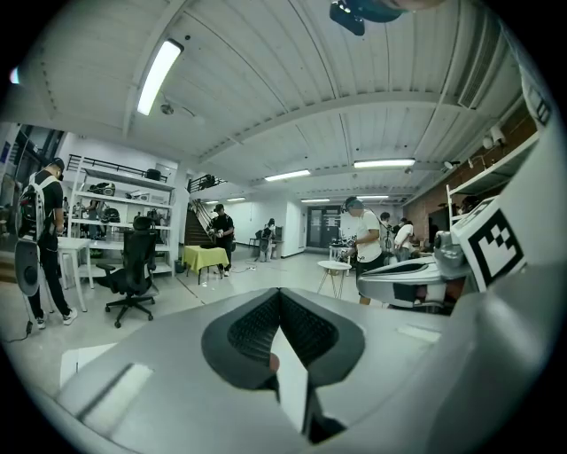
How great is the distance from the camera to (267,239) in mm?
4567

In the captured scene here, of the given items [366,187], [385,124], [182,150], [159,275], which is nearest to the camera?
[385,124]

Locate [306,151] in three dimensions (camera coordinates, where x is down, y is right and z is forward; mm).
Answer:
(-1625, 587, 2706)

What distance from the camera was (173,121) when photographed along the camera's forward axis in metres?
1.64

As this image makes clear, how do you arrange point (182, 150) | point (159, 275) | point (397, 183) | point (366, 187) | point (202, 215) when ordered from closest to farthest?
point (159, 275) < point (182, 150) < point (397, 183) < point (366, 187) < point (202, 215)

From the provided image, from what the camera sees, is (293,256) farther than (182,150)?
Yes

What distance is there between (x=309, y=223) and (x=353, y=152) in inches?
146.06

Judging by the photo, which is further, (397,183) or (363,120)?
(397,183)

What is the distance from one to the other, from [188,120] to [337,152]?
119.14 inches

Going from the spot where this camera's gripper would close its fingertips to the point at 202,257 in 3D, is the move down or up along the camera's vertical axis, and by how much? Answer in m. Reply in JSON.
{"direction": "down", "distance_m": 0.543}

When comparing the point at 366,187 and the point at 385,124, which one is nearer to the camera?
the point at 385,124

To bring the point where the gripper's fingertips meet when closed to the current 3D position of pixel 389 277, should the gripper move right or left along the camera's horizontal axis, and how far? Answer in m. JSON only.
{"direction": "right", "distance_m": 0.109}

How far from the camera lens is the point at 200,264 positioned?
2127 millimetres

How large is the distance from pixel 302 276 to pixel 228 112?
3.80m

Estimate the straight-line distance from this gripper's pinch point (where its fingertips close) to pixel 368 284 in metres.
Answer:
0.10

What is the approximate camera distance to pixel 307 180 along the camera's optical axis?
14.068 feet

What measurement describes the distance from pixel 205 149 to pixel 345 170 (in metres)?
3.55

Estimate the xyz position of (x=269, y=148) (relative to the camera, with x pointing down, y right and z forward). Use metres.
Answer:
(-1.680, -0.214, 2.710)

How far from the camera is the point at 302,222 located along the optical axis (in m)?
5.98

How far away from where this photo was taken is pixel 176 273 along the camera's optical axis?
2418 mm

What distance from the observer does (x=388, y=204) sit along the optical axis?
465.0cm

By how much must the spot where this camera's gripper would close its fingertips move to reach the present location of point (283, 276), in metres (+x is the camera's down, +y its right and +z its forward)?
(1.254, 0.082, 3.140)

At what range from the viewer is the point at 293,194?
558.1 cm

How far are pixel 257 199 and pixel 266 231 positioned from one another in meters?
1.85

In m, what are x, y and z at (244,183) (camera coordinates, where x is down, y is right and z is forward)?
(-1.445, -1.225, 4.554)

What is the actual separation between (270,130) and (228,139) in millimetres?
1056

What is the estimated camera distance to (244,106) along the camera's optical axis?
5.199ft
